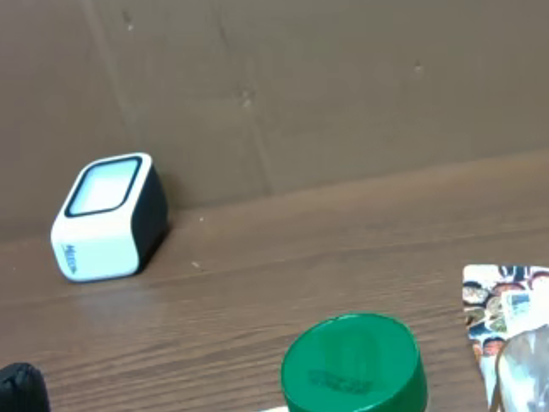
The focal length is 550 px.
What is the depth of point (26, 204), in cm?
69.8
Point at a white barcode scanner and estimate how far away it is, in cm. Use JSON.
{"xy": [110, 222], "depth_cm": 53.1}
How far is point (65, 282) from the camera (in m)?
0.569
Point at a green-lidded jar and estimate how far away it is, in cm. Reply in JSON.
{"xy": [356, 389], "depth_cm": 23.3}
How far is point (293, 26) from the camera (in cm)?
56.8
